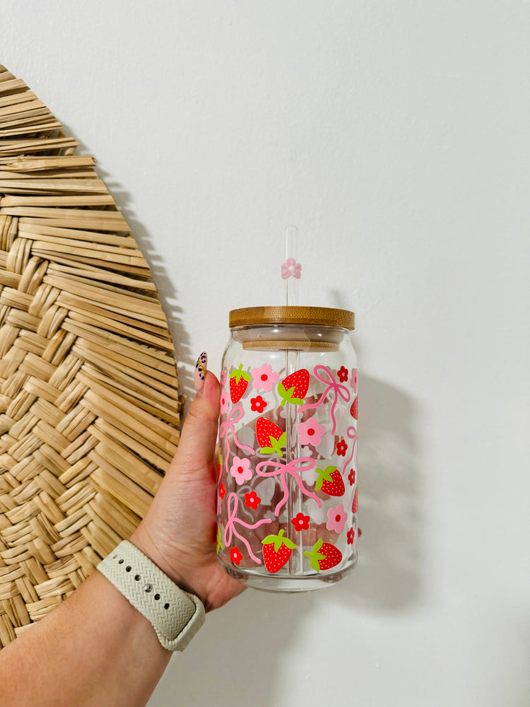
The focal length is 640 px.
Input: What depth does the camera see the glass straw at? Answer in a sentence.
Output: From where the picture was taken, the glass straw is about 36.6 cm away.
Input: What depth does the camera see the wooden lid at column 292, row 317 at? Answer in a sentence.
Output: From where the picture was taken, the wooden lid at column 292, row 317 is about 32.7 cm away.
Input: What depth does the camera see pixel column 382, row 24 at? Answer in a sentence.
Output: From where the picture was taken, pixel column 382, row 24 is about 42.5 cm away.
